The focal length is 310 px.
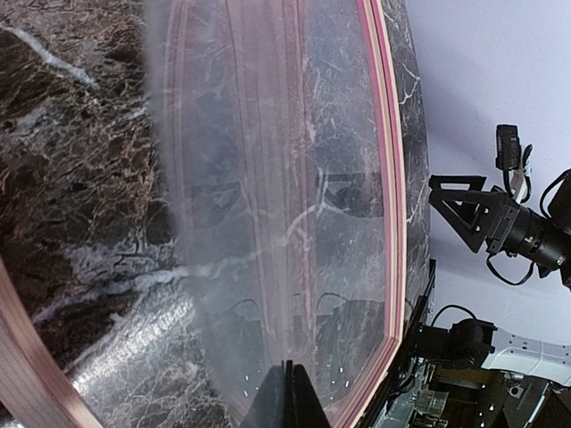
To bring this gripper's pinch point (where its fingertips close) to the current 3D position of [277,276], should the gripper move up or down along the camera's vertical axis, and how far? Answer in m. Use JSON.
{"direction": "up", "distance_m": 0.020}

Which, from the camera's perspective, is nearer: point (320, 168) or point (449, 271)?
point (320, 168)

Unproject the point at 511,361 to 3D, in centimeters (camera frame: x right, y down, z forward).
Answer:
(39.1, 24.5, 36.6)

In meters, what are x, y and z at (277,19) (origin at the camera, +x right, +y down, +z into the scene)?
(0.000, -0.112, 0.150)

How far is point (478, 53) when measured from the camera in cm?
42.4

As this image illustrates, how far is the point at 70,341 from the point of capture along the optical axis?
8.1cm

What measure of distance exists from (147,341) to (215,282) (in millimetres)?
40

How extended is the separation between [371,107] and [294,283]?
179 millimetres

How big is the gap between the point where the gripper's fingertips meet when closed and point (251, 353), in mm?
66

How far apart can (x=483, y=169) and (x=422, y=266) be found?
0.230 m

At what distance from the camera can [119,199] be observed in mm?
95

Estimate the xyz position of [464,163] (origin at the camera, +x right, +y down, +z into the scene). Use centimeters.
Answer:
(37.1, -10.2, 52.6)

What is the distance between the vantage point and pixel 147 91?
0.324 ft

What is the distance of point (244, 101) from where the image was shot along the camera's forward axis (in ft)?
0.449

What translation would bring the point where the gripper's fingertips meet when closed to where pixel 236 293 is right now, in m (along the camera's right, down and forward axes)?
(-0.022, -0.016, 0.050)

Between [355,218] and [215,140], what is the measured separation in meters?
0.152

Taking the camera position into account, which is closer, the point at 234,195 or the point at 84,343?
the point at 84,343

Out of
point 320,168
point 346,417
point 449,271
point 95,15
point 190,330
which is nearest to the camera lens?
point 95,15

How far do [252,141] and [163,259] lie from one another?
0.069m

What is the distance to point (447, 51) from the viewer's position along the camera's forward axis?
1.495ft

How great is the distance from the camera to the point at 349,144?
22.7 cm

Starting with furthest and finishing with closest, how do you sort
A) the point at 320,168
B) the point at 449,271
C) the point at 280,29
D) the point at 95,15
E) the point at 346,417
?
1. the point at 449,271
2. the point at 346,417
3. the point at 320,168
4. the point at 280,29
5. the point at 95,15

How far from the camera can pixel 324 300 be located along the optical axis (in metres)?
0.212

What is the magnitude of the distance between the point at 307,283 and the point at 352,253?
68mm

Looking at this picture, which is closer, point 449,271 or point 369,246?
point 369,246

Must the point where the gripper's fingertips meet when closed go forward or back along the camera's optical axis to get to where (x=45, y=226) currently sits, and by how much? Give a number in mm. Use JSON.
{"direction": "back", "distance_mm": 18}

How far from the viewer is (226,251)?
5.34 inches
